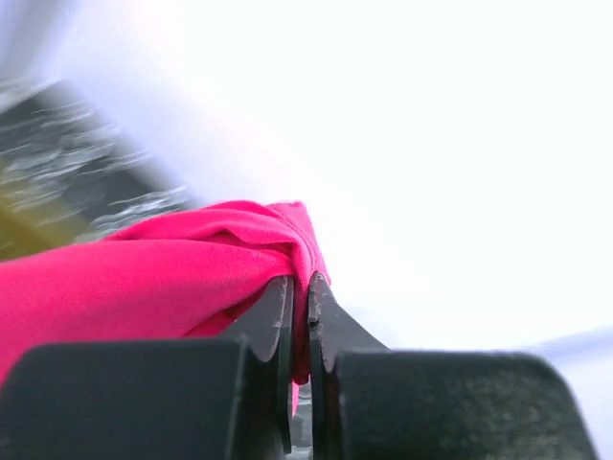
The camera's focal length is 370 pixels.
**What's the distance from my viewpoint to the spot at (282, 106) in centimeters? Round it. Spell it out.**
sixty centimetres

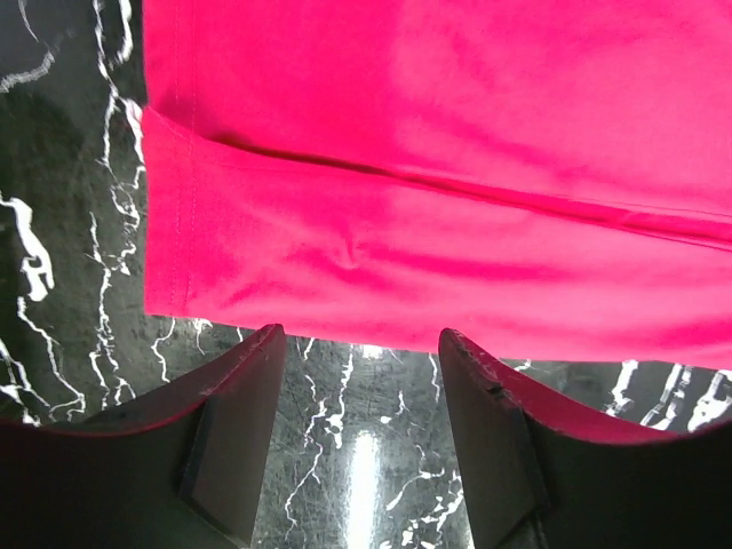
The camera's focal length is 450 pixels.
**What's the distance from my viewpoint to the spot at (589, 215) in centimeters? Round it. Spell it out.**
twenty-three centimetres

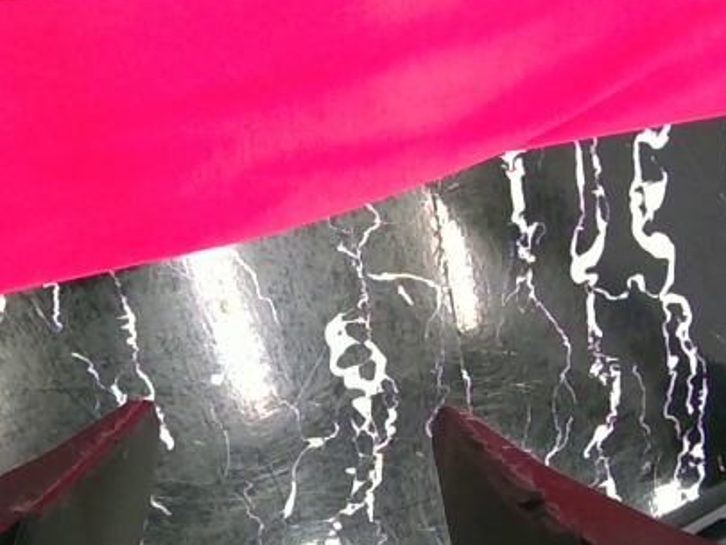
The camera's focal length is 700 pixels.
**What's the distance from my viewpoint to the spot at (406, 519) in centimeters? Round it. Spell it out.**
thirty-five centimetres

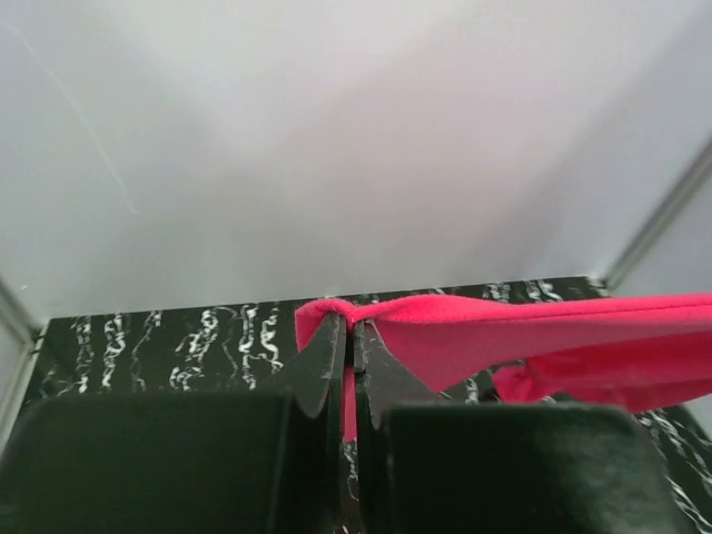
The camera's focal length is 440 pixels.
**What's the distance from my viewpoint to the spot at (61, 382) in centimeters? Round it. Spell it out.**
sixty-eight centimetres

